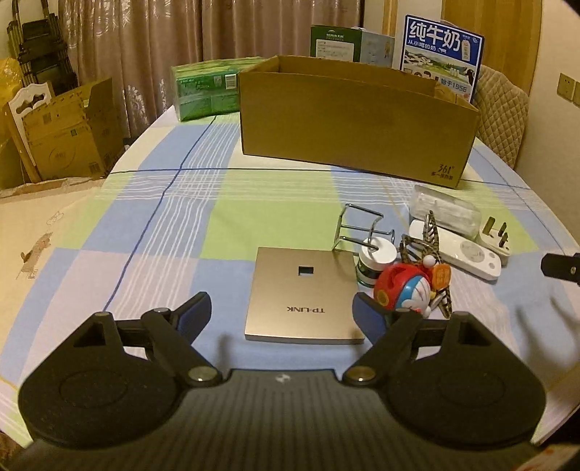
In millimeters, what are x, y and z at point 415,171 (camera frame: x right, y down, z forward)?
(192, -85, 351)

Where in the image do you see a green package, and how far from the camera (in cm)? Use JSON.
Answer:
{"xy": [207, 89], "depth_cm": 48.0}

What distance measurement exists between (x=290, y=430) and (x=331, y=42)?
0.640 metres

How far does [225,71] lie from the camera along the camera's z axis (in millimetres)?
487

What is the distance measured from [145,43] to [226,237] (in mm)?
1614

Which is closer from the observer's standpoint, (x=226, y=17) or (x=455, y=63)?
(x=455, y=63)

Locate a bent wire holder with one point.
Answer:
(359, 226)

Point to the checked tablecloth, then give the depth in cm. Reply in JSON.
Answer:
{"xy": [152, 232], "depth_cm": 26.7}

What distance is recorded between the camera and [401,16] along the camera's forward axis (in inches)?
28.83

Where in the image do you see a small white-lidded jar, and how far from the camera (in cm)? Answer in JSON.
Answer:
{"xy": [373, 261], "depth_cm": 20.3}

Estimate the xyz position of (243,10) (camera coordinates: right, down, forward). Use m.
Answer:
(-0.214, -1.193, 1.094)

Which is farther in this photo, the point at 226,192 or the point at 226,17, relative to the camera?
the point at 226,17

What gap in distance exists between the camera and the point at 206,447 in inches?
1.45

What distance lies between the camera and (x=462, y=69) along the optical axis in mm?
498

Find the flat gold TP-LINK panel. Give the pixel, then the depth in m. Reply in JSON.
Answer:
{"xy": [303, 294], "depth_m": 0.205}

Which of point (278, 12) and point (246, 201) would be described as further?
point (278, 12)

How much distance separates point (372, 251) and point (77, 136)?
3.823 ft

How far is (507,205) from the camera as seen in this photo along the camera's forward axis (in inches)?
12.96

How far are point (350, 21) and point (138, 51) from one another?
1.244 metres

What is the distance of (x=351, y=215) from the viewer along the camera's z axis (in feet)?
0.978

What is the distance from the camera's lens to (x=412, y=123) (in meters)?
0.304

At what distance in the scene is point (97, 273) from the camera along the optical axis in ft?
0.717
